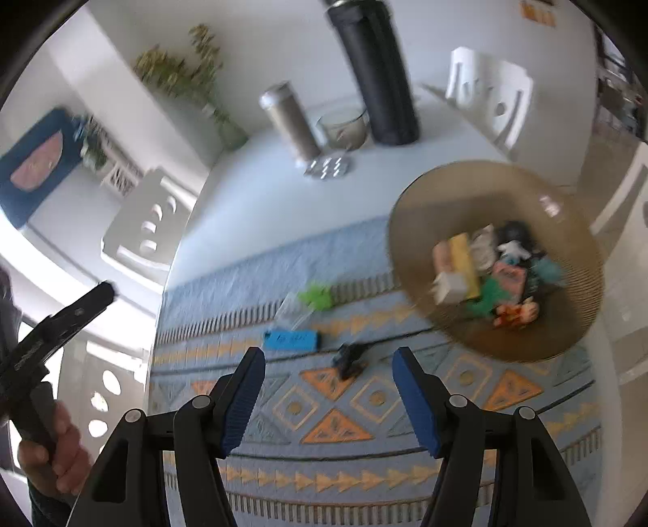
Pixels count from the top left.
Input: Checking: how far is the small dark toy at column 351, row 358 from my camera right now? In centimeters, please.
Output: From where the picture was taken, the small dark toy at column 351, row 358 is about 26 centimetres away.
Input: depth of the brown bowl at column 421, row 211
In centimeters, please.
Output: The brown bowl at column 421, row 211 has a depth from the camera of 28 centimetres.
Input: what depth is pixel column 172, row 152 at
In centimeters, please.
Output: The distance from the camera to pixel column 172, row 152 comes out to 63 centimetres.
Input: Range to pixel column 297, row 253? In centimeters, please.
Output: From the lens, pixel column 297, row 253 is about 38 centimetres away.
Input: At which pixel can you see the patterned mat, and how far away, in centimeters?
Output: column 364, row 410, 24 centimetres
Input: What's the depth to the flat blue block? In centimeters, please.
Output: As far as I can tell, the flat blue block is 30 centimetres from the camera.
